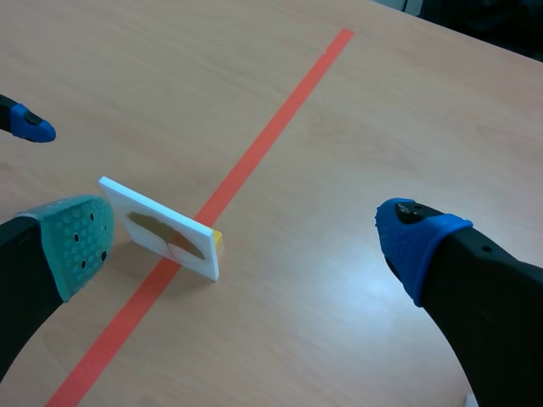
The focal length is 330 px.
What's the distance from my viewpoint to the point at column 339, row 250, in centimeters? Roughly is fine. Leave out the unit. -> 33
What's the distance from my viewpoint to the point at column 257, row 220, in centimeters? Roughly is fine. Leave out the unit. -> 34
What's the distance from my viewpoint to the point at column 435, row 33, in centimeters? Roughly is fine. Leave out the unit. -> 50
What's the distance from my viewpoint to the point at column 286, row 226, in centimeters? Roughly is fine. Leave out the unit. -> 34
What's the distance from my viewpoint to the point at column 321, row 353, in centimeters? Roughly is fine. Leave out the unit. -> 28
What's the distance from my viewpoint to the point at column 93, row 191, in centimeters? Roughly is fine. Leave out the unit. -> 34
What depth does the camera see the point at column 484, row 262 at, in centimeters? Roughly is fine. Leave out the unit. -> 7
